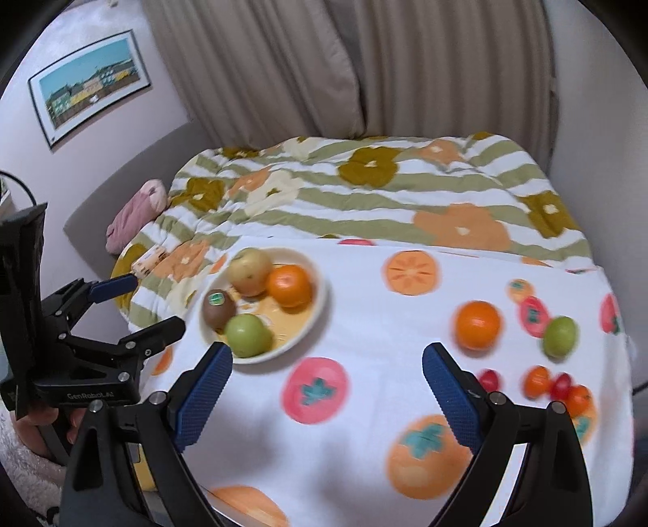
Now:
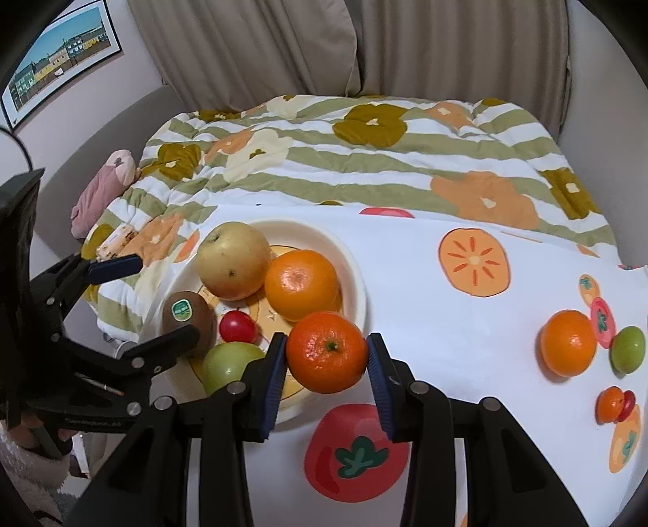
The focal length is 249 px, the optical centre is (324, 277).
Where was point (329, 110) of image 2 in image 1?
[336, 152]
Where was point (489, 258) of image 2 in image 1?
[423, 270]
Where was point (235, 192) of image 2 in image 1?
[254, 225]
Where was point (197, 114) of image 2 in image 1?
[220, 151]
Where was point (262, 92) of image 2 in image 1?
[278, 132]
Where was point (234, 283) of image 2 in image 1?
[252, 283]
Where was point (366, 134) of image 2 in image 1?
[365, 176]
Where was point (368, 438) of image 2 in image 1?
[323, 380]
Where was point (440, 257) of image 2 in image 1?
[382, 270]
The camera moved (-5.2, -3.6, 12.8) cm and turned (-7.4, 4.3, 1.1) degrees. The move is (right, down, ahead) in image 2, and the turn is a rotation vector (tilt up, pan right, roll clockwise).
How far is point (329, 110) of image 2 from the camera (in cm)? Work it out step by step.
In image 1: (336, 152)
Lens distortion: too large to triangulate
Depth by eye ≈ 80.6 cm
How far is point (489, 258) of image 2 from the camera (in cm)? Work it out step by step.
In image 1: (423, 270)
Lens distortion: too large to triangulate
Depth by eye ≈ 21.1 cm
